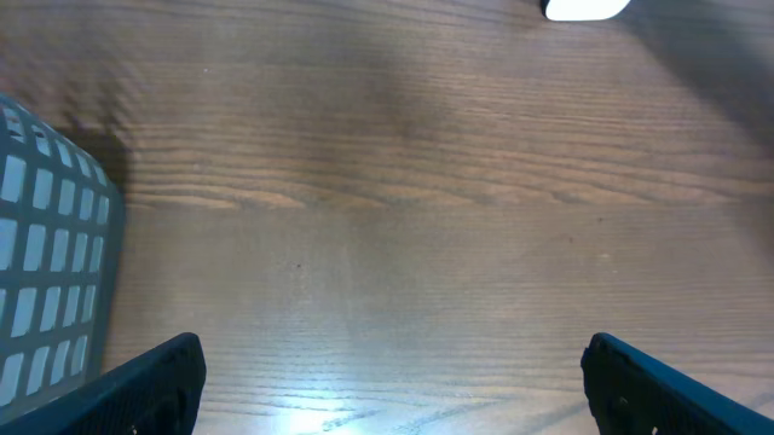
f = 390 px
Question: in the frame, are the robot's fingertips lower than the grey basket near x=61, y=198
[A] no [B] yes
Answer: B

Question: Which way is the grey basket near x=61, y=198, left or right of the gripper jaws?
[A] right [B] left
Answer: B

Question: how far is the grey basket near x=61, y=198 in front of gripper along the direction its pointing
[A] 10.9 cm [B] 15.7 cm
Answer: B

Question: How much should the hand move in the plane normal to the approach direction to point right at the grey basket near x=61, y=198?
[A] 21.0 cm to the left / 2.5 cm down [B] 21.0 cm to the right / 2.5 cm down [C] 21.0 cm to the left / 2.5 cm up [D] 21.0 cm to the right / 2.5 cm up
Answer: A

